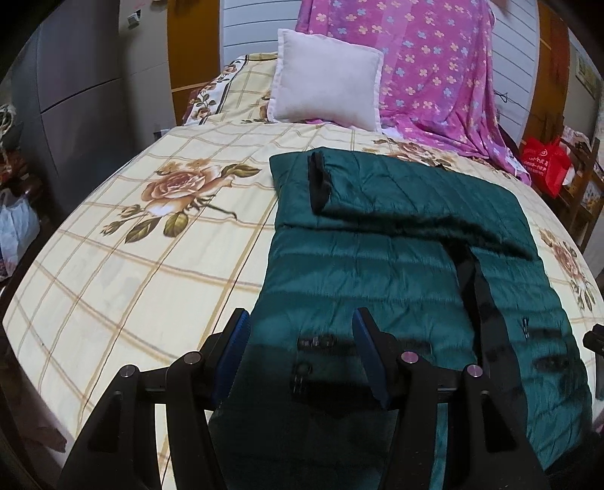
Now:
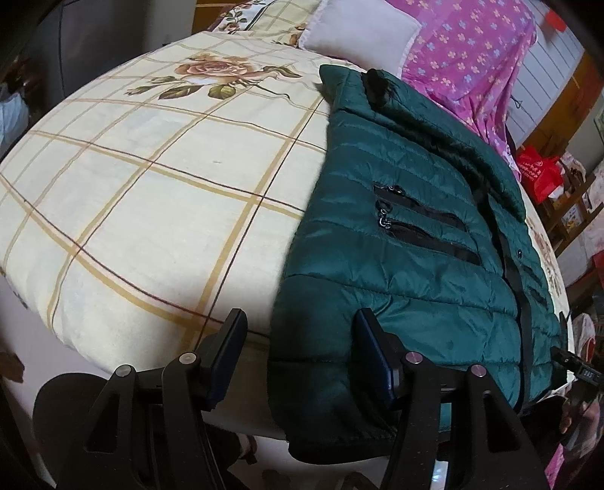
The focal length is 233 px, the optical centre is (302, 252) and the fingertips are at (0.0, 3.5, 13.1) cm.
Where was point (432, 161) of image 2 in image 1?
[394, 256]
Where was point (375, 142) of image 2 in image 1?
[309, 271]
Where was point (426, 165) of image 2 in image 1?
[381, 273]
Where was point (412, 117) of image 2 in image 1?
[359, 212]
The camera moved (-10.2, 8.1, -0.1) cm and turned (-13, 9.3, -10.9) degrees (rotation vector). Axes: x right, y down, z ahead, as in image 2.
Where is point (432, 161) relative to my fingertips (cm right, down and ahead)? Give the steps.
Match in image 1: (394, 256)
Lens distortion: too large to triangulate
Depth by eye ≈ 24.6 cm
Right of the camera ≈ 16.5 cm
Down from the camera ≈ -11.6 cm
From the fingertips = (right, down, depth) - fingertips = (16.5, -11.6, 24.6) - (0.0, 3.5, 13.1) = (16.5, -15.1, 11.5) cm
If I closed now, would that point be between the fingertips? no
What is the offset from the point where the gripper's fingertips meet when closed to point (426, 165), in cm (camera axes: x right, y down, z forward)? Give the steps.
Match in image 1: (381, 273)
Lens distortion: too large to triangulate
Depth by eye ≈ 22.8 cm
Right of the camera ≈ 14.4 cm
Down from the camera ≈ -10.1 cm
From the fingertips = (right, down, depth) - fingertips = (14.4, -10.1, 22.8) - (0.0, 3.5, 13.1) = (14.4, -13.6, 9.7) cm
If I closed now, would that point be between the fingertips? no
